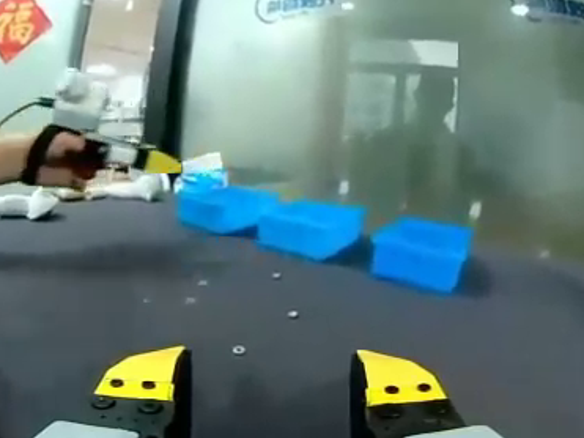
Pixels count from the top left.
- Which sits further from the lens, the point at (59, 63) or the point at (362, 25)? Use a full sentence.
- Comparing the point at (362, 25) with the point at (59, 63), the object at greater depth is the point at (59, 63).
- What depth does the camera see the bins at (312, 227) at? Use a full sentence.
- The depth at the bins at (312, 227) is 449 mm.
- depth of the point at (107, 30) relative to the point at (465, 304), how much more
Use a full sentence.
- The point at (107, 30) is more remote from the camera than the point at (465, 304) by 1081 mm.
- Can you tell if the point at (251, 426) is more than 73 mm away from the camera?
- yes
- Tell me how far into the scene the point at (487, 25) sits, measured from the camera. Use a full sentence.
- From the viewpoint of this photo, the point at (487, 25) is 514 mm away.
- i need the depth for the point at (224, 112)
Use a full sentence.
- In this image, the depth of the point at (224, 112) is roughly 901 mm.
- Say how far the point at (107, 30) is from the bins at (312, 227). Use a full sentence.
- The point at (107, 30) and the bins at (312, 227) sit about 1760 mm from each other.
